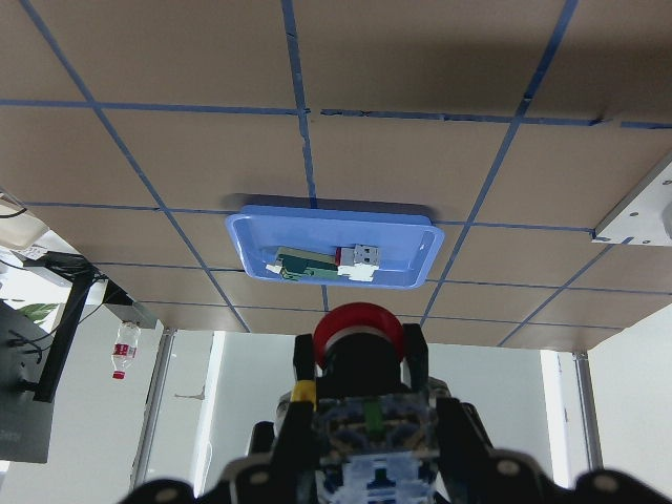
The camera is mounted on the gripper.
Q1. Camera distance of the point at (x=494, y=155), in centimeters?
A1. 59 cm

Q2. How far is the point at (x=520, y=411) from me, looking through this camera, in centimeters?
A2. 220 cm

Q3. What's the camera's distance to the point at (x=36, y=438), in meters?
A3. 1.16 m

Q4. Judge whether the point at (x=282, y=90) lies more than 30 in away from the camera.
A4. no

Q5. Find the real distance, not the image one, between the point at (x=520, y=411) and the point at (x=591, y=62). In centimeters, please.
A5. 205 cm

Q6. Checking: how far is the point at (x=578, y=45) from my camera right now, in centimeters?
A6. 44 cm

